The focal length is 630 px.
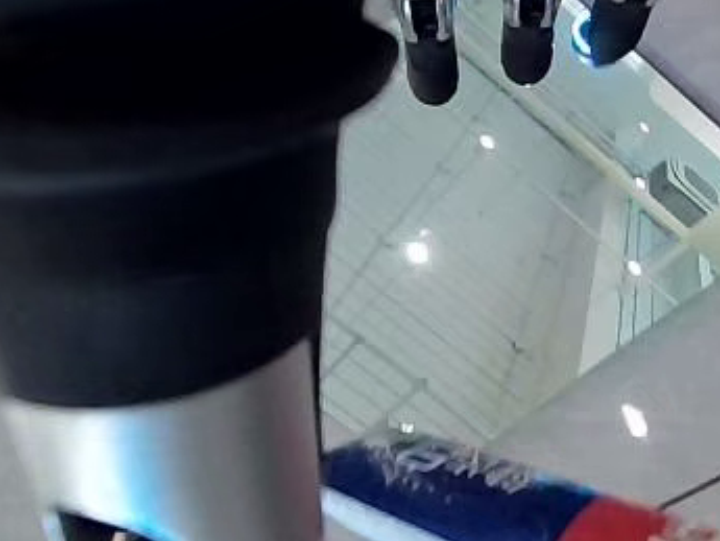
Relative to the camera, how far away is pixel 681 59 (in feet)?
1.885

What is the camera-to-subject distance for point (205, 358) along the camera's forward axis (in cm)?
6.7

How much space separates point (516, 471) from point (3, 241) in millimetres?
136

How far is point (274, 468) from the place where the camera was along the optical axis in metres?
0.075

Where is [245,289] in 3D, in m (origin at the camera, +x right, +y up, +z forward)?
(-0.011, -0.002, 0.066)

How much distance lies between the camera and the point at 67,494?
0.242ft

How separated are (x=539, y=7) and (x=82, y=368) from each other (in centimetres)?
15.0

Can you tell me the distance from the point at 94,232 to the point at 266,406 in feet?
0.085

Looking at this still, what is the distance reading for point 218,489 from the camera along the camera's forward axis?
7.3cm

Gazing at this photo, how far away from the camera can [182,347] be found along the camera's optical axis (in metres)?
0.066

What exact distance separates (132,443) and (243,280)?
0.81 inches

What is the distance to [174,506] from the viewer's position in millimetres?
72

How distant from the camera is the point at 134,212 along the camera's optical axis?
0.058 meters

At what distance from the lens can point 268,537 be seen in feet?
0.254

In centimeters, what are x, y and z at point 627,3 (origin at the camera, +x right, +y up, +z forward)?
(6.6, 6.6, 14.6)

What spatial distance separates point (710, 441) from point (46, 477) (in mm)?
829

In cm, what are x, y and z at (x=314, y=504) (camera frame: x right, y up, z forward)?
(-0.6, -3.0, 8.4)

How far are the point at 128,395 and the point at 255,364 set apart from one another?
0.012 metres
